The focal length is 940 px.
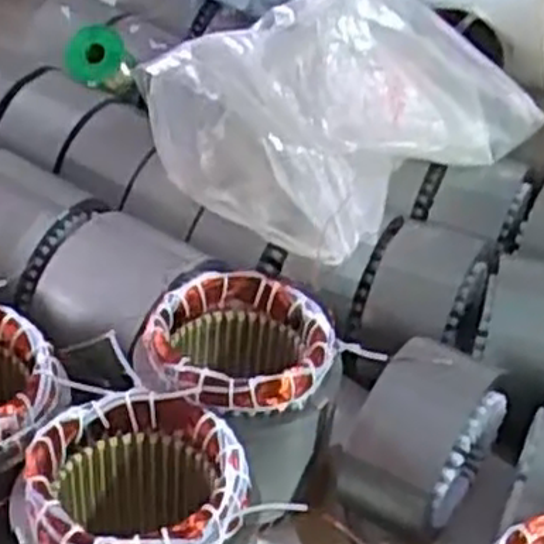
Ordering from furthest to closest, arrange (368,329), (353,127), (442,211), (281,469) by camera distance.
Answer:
(442,211), (368,329), (353,127), (281,469)

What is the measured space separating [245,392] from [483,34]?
0.640 m

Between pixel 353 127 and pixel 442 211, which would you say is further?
pixel 442 211

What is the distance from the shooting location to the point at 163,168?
0.920 metres

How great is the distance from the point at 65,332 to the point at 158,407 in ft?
0.640

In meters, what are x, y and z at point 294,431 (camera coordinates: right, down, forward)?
(0.017, 0.118, 0.685)

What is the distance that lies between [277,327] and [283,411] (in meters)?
0.108

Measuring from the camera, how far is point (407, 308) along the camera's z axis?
0.839 metres

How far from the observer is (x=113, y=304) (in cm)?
79.4

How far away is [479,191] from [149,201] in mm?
328

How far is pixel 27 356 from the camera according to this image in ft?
2.250

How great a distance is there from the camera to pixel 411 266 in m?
0.844

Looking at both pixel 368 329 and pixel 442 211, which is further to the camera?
pixel 442 211

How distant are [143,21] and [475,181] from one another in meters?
0.422

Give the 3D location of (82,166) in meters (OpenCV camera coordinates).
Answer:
(-0.182, -0.100, 0.924)

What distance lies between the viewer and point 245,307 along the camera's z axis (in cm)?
76.8

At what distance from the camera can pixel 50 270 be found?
798mm

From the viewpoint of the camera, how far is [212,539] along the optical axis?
1.831 feet

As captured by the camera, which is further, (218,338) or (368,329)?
(368,329)

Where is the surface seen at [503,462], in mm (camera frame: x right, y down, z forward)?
(202, 166, 808)

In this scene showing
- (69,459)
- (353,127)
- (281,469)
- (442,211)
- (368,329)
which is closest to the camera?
(69,459)

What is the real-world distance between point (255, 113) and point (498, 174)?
0.999 feet

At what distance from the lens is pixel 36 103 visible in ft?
3.114
